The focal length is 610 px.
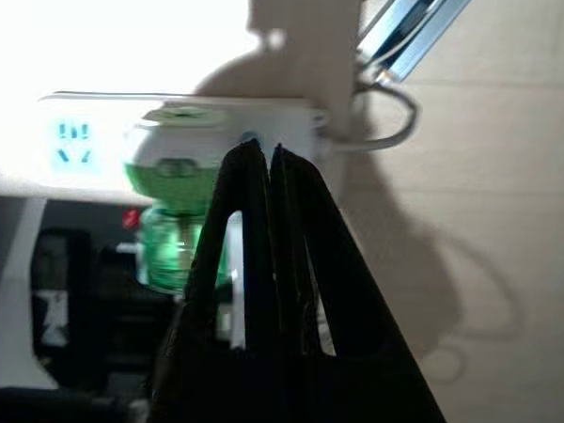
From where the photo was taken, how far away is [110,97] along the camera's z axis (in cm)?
35.6

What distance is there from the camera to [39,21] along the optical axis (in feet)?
1.124

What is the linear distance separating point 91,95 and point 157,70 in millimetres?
44

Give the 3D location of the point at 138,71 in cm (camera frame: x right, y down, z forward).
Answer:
(-8.6, -8.3, 35.2)

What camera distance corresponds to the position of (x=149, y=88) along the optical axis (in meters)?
0.354

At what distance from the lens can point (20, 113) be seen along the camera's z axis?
0.359 metres

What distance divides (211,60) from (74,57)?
0.082 meters

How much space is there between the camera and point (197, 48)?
0.349 metres

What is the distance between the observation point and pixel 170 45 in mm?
348

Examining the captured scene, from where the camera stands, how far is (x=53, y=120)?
360 millimetres

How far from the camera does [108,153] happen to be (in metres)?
0.367

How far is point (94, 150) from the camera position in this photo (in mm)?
367

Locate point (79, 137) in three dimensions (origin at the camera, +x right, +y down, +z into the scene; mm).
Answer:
(-127, -46, 364)

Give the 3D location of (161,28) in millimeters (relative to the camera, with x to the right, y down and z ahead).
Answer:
(-71, -107, 345)
